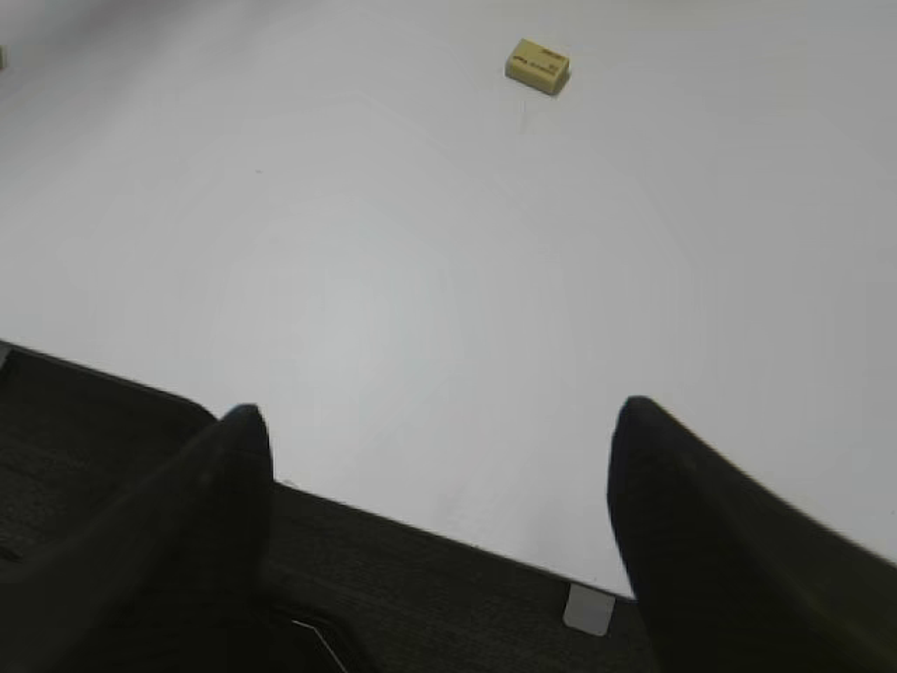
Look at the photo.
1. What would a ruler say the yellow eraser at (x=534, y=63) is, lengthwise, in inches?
1.3 inches
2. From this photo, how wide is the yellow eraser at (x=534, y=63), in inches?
0.9 inches
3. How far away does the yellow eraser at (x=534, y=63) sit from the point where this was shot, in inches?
15.6 inches
